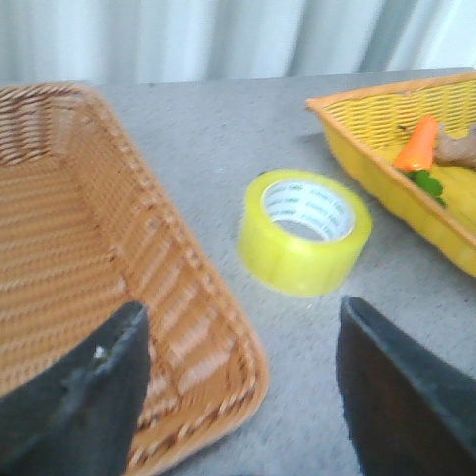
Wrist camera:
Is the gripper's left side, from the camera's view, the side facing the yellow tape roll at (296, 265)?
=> no
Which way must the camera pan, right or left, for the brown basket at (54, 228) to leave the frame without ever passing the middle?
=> right
